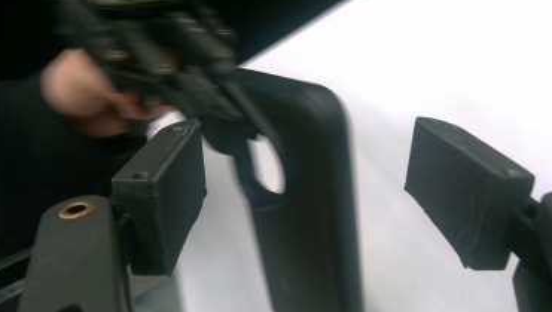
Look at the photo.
(1) Camera distance of point (396,11) in m?
Solution: Roughly 0.440m
(2) what depth is the case at pixel (304,214) at
(in m)
Solution: Roughly 0.122m
(3) Where along the depth axis is point (119,8), counting from the camera in m?
Solution: Roughly 0.167m
(4) Point (369,256) further away than point (209,124)? True or false?
Solution: True
(5) Compute the depth difference, point (84,103) minus point (481,171). (in m)
Solution: Roughly 0.157m
(6) Give me the direct distance from point (359,107) to the case at pixel (304,214). (in m)
Solution: Roughly 0.248m
(7) Could you estimate how far point (359,107) is from the camera in m?
Solution: Roughly 0.345m
